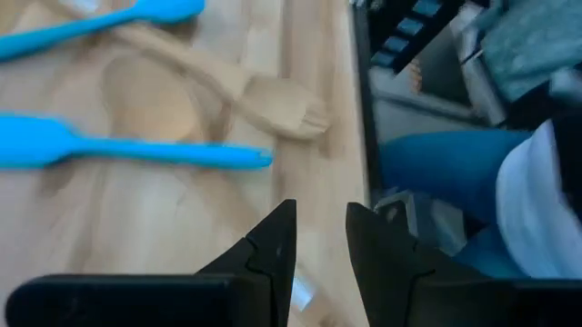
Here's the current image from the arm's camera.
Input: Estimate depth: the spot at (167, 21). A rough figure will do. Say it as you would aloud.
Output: twenty-eight centimetres
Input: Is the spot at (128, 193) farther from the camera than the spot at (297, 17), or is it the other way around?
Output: the spot at (297, 17)
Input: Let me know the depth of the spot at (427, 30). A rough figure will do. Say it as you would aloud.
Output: fifty-five centimetres
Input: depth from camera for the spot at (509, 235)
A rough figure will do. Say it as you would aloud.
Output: fifty-seven centimetres
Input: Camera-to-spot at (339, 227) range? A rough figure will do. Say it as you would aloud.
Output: twenty-six centimetres
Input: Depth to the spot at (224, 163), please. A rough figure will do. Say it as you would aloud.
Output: twenty-three centimetres
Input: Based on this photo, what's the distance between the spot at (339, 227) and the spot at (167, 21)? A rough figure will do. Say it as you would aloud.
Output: twenty-five centimetres
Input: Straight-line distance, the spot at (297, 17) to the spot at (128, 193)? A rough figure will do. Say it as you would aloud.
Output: twenty-seven centimetres
